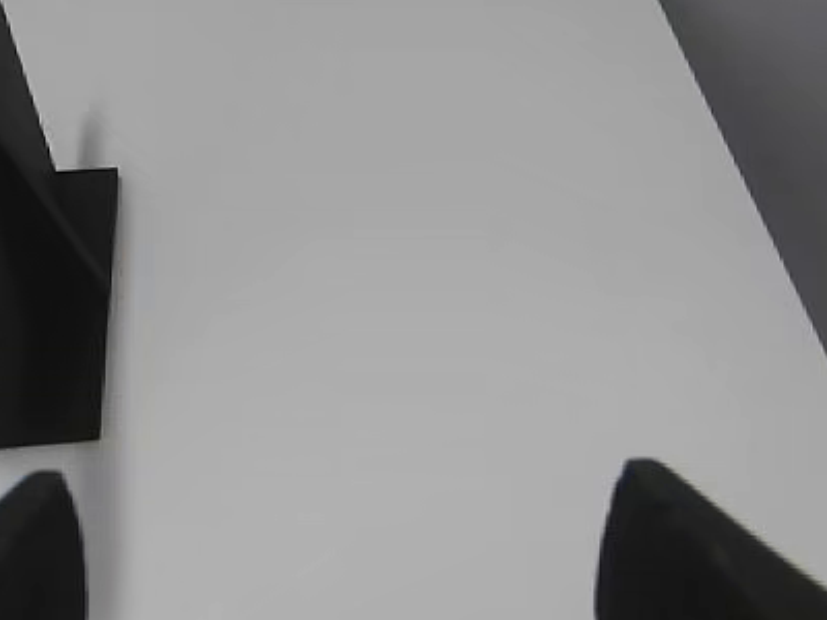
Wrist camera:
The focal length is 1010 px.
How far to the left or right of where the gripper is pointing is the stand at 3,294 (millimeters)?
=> 125mm to the left.
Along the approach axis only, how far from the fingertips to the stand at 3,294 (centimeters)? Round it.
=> 26cm.
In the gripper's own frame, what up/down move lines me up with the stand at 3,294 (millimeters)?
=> 71mm down.
